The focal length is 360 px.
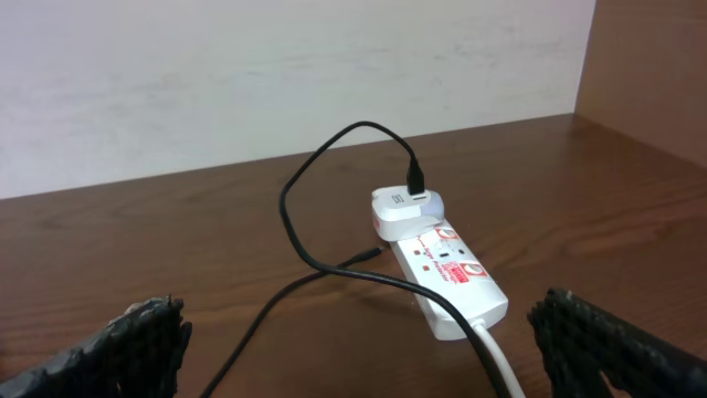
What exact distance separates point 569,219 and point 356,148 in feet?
1.082

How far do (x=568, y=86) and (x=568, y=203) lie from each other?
13.41 inches

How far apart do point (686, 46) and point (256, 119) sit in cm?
60.3

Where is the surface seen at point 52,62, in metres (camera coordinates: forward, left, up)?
(0.479, 0.402, 0.182)

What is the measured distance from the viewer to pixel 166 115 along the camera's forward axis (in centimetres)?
53.8

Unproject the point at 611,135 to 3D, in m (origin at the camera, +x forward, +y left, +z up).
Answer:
(0.560, -0.412, 0.098)

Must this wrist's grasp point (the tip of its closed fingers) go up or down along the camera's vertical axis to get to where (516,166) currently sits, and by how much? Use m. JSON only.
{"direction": "up", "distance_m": 0.078}

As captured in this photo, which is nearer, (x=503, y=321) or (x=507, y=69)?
(x=503, y=321)

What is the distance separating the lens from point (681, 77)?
480mm

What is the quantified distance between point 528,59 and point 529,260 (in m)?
0.416

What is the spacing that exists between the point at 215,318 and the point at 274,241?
111 millimetres

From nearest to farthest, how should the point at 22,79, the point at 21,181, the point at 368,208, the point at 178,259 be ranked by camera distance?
1. the point at 178,259
2. the point at 368,208
3. the point at 22,79
4. the point at 21,181

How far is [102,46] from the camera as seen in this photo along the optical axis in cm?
48.1

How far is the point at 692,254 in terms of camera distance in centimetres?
32.7

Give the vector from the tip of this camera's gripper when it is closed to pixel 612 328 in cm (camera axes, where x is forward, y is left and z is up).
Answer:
(-2.7, -5.0, 1.0)

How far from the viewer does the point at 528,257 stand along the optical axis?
346 millimetres

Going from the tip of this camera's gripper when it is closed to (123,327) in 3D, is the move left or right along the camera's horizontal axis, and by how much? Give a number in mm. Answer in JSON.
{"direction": "left", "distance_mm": 48}

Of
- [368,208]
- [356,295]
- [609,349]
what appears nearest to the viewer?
[609,349]

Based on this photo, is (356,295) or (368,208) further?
(368,208)

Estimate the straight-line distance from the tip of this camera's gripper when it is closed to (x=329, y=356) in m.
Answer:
0.201

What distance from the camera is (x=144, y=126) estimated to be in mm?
540

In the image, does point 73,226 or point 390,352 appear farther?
point 73,226

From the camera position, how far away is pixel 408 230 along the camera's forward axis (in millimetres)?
340

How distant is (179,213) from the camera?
476mm

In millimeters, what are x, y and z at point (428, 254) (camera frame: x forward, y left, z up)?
(316, -69, -51)

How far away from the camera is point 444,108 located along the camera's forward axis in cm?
61.7

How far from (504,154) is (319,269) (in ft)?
1.148
